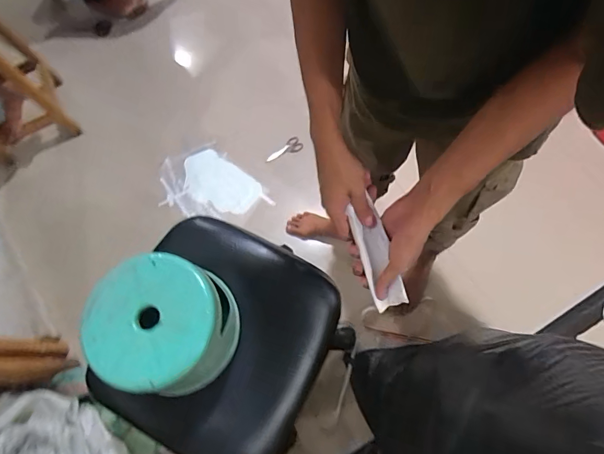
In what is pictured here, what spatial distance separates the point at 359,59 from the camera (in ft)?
1.638

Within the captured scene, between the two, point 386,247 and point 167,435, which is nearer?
point 386,247

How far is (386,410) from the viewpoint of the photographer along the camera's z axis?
110.4 centimetres

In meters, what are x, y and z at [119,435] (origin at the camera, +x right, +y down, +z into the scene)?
(-0.504, 0.577, 1.078)

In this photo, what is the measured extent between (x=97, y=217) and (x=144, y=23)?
95.3cm

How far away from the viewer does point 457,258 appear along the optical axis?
4.683 feet

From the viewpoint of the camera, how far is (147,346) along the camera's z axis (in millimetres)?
655

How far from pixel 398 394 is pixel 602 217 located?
1.015 metres

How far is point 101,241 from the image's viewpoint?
5.590 ft

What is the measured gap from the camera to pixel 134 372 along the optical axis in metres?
0.639

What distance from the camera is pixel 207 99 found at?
65.75 inches

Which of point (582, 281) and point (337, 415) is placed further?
point (582, 281)

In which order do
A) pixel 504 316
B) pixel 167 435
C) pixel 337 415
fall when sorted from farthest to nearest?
pixel 504 316, pixel 337 415, pixel 167 435

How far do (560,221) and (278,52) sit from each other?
1.297 metres

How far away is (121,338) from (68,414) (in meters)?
0.648

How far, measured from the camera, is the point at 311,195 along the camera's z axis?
4.684ft

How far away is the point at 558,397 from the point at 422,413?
1.673ft

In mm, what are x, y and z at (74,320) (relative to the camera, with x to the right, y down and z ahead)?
(-811, 335, 1391)

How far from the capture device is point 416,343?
120.3 cm

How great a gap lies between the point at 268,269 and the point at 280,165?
690 mm

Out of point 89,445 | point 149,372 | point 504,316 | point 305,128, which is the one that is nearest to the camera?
point 149,372

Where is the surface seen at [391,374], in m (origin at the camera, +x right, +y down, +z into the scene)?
(0.265, 0.440, 1.160)

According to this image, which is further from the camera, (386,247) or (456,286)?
(456,286)
